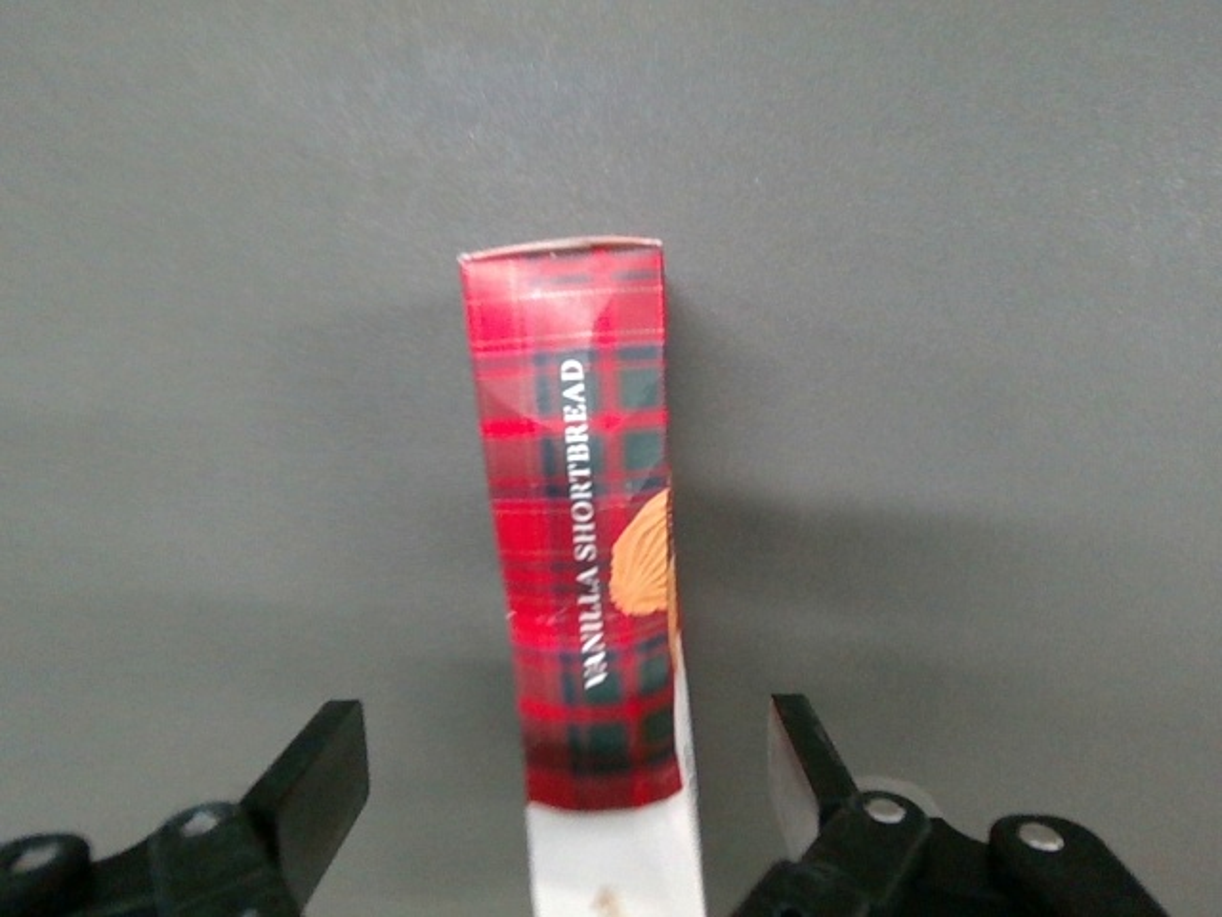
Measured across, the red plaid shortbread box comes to 37 mm.
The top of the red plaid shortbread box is 100 mm above the tabletop.
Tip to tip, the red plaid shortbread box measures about 122 mm.
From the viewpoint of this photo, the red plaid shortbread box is 146 mm away.
